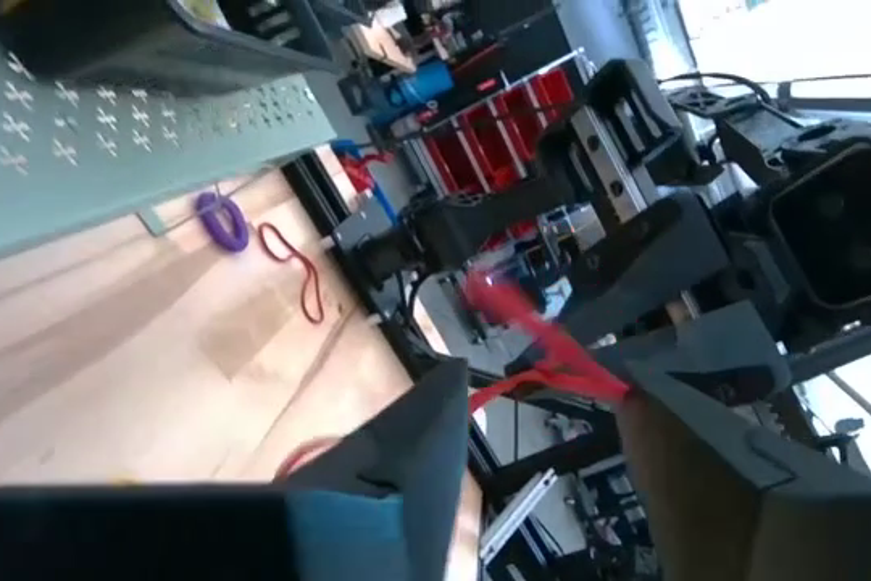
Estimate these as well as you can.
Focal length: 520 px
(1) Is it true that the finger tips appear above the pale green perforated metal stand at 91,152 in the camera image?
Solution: no
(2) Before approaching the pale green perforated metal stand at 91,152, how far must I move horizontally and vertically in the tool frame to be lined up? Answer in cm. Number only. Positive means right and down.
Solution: -12.8, -4.3
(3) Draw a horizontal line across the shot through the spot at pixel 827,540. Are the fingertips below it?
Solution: no
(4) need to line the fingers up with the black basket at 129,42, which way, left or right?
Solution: left
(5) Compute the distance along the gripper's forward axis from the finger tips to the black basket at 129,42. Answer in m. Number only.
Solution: 0.051
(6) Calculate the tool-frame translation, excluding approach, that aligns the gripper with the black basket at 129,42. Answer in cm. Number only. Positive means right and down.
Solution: -10.5, -7.1
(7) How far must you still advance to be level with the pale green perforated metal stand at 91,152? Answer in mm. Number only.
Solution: 57
